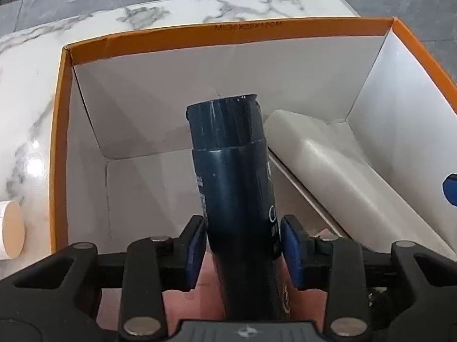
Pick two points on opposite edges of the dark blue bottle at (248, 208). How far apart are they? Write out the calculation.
Physical size ≈ 2.7 cm
Edges: (204, 216), (274, 205)
Size in the image = √((274 - 204)² + (216 - 205)²) = 71 px
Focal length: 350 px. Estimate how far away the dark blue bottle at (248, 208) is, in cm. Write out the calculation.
Depth = focal length × physical size / size in the image = 350 × 2.7 / 71 = 13.3 cm
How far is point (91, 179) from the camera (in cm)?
19.2
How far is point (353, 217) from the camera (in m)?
0.195
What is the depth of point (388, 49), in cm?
23.3
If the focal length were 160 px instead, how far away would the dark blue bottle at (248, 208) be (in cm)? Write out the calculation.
Depth = focal length × physical size / size in the image = 160 × 2.7 / 71 = 6.1 cm
